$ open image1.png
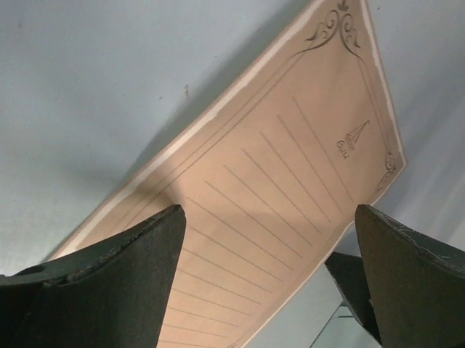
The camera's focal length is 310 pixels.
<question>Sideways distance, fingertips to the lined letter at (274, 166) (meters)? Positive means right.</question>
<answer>0.003</answer>
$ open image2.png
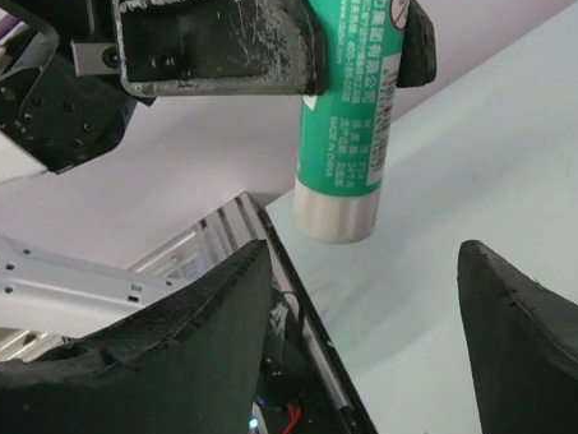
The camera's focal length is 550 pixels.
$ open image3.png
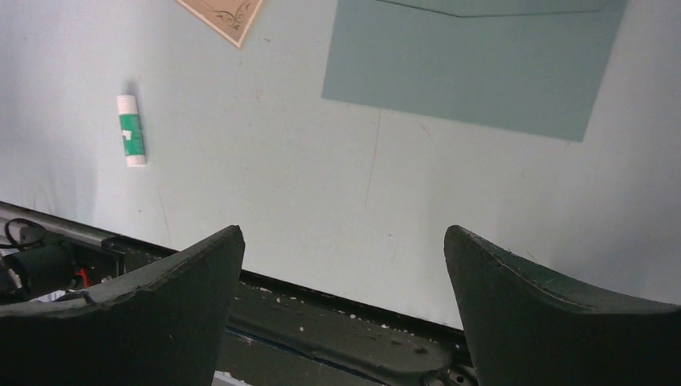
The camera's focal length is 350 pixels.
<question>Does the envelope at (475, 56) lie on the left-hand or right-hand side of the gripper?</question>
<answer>right</answer>
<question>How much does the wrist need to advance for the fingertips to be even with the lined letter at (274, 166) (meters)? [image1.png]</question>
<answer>0.038</answer>
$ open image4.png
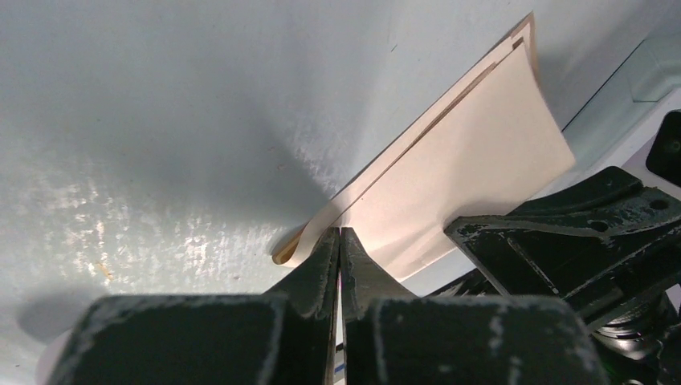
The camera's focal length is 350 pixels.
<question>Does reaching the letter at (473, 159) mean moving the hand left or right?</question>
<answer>right</answer>
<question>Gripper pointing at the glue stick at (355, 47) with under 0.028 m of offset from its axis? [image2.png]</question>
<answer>No</answer>
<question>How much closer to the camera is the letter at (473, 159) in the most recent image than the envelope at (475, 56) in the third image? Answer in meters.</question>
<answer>0.106</answer>
